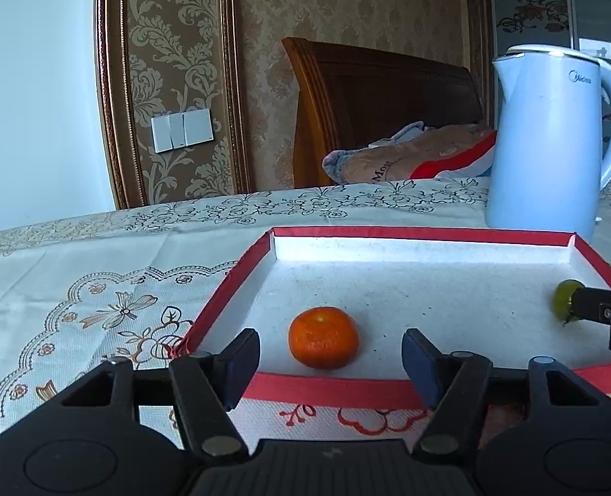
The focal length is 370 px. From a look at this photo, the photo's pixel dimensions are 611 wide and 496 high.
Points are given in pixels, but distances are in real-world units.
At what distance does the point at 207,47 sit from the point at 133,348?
0.884 metres

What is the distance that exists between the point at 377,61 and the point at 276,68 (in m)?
0.528

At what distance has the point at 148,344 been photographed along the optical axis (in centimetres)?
26.3

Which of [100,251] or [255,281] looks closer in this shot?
[255,281]

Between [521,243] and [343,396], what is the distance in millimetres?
245

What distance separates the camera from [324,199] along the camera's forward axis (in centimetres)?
55.8

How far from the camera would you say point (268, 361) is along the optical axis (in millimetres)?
240

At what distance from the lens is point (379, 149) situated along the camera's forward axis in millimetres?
1211

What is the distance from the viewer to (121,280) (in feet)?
1.194

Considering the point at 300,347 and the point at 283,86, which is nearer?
the point at 300,347

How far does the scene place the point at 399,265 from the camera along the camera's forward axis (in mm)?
343

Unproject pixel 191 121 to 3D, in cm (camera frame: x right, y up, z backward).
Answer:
(-30.2, 32.8, -90.5)

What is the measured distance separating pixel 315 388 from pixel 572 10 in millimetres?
3845

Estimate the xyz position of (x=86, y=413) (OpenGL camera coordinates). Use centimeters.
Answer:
(-4.7, -3.5, -6.3)

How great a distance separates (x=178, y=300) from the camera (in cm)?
32.1

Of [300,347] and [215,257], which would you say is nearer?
[300,347]

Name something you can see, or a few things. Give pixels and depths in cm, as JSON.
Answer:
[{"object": "pale blue kettle", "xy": [554, 140], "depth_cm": 32.4}, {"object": "orange tangerine", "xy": [323, 338], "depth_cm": 21.9}, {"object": "tomato", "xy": [564, 298], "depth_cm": 23.1}, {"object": "red-rimmed tray", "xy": [330, 231], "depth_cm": 35.6}]

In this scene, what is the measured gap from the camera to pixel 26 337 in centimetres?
26.8
